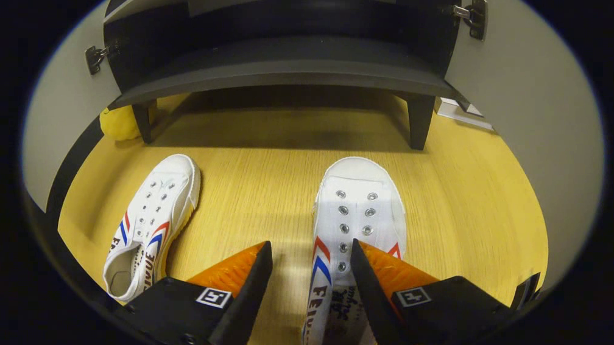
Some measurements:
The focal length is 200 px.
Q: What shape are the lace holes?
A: The lace holes are small and round.
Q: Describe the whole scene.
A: Two white canvas shoes with red and blue stripes rest on a light wood-grain surface in front of a dark piece of furniture with open, pale doors. A black gripper with orange fingers is positioned around the shoe nearer the middle. Something yellow is partly visible at the back left.
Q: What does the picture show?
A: A gripper with orange fingers reaches toward a white canvas shoe, with another white shoe to the left and a dark piece of furniture behind them.
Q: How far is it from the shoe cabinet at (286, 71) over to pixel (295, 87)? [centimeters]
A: around 22.0 cm
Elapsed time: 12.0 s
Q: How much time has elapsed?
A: The elapsed time is 12.0 s.
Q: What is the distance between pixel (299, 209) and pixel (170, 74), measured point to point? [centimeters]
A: around 26.5 cm
